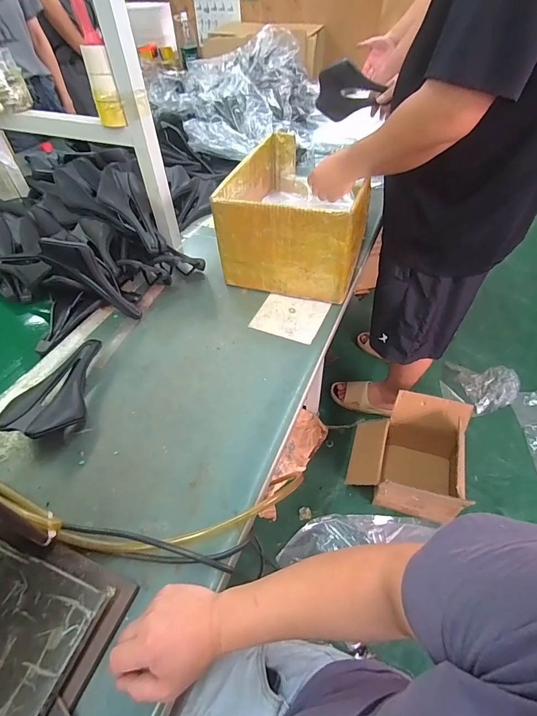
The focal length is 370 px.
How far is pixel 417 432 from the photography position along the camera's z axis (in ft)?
4.226

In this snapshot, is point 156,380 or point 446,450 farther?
point 446,450

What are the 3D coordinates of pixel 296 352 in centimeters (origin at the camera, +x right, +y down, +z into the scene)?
(5.8, -1.2, 75.8)

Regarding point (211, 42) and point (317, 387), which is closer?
point (317, 387)

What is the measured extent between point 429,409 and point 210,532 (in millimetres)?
947

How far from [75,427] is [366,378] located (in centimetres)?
123.2

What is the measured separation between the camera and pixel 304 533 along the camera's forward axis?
121.3 cm

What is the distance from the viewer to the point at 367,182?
0.791m

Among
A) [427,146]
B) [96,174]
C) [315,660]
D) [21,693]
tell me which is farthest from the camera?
[96,174]

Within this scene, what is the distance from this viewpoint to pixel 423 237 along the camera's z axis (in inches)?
34.27

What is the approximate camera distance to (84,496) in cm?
57.5

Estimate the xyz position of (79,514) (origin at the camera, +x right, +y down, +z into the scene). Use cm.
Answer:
(-28.9, 23.9, 55.8)

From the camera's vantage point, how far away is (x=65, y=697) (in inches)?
16.06

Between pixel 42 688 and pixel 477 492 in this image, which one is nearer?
pixel 42 688

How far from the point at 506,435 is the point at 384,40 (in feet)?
5.274

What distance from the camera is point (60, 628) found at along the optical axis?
42.9cm

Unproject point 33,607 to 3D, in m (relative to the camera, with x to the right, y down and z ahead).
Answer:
(-0.285, 0.303, 0.444)

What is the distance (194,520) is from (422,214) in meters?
0.794

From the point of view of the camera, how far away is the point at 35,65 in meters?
1.487

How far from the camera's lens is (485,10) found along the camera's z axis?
0.485 m

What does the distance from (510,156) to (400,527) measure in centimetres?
106.5

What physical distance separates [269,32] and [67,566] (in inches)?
74.57

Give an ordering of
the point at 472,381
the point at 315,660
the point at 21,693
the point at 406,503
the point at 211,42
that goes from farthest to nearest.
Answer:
1. the point at 211,42
2. the point at 472,381
3. the point at 406,503
4. the point at 315,660
5. the point at 21,693
